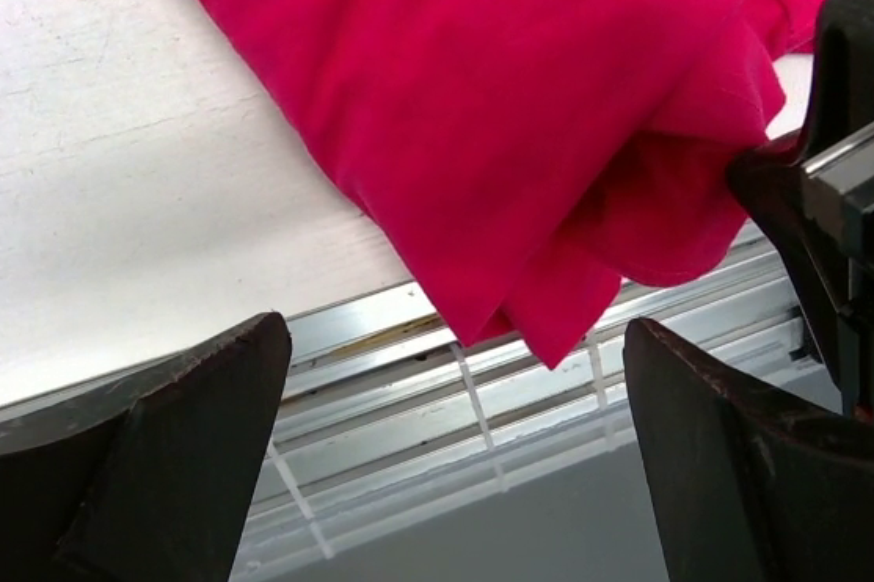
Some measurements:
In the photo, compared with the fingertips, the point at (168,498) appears lower.
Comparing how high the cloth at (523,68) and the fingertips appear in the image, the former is higher.
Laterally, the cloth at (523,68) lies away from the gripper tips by 19 mm to the right.
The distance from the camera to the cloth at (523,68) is 182 mm.
